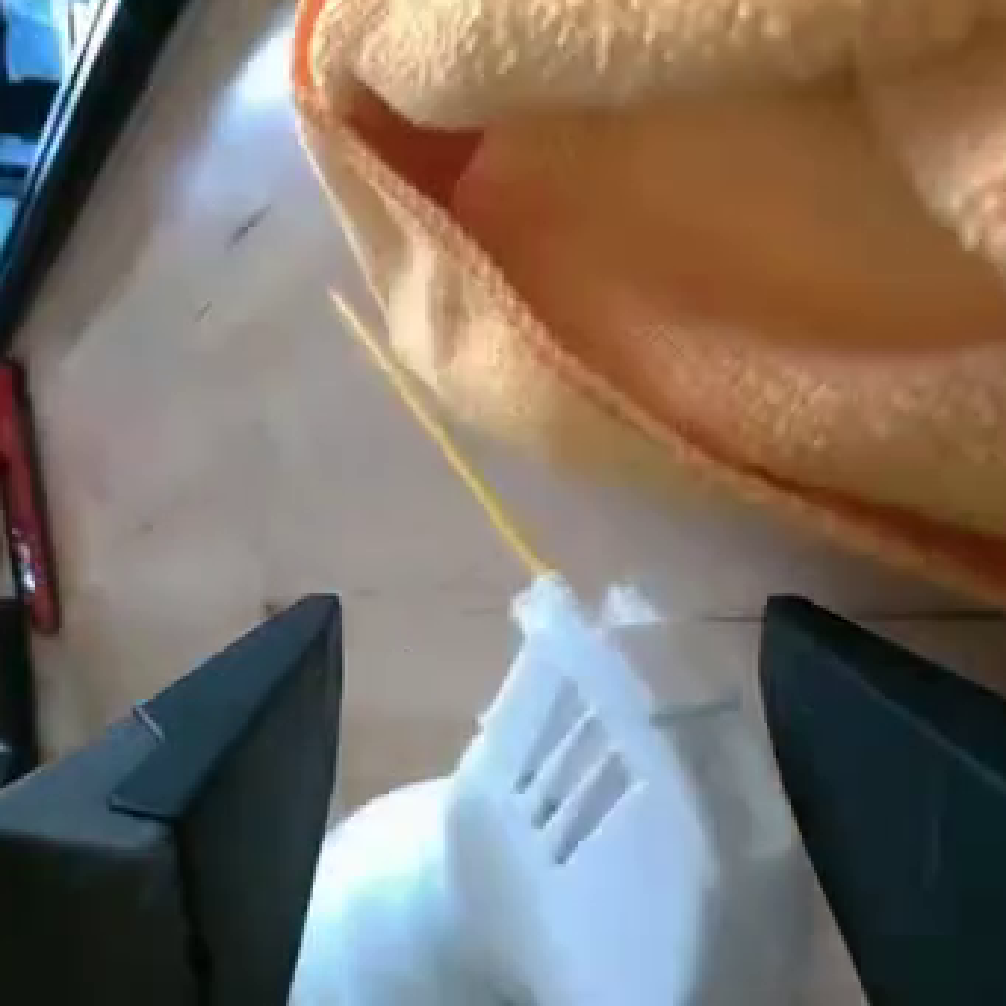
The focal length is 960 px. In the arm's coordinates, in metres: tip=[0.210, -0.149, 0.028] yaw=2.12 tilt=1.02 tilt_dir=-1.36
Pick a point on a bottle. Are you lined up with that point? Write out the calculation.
Bottle: pixel (556, 827)
Going straight down, the gripper lands at: (814, 602)
Offset right in the image ~ -0.015 m
Offset up in the image ~ -0.030 m
Image right, in the arm's axes = (cos(yaw), sin(yaw)) = (cos(2.12), sin(2.12)) = (-0.522, 0.853)
Image up, in the arm's axes = (-sin(yaw), cos(yaw)) = (-0.853, -0.522)
Move = offset right * image right + offset up * image up = -0.015 * (-0.522, 0.853) + (-0.030) * (-0.853, -0.522) = (0.033, 0.003) m
Target = tip + move = (0.210, -0.149) + (0.033, 0.003) = (0.243, -0.146) m
Distance to move = sqrt(0.033**2 + 0.003**2) = 0.033 m
Lined up (within 0.02 m)? 0.033 >= 0.02, so no
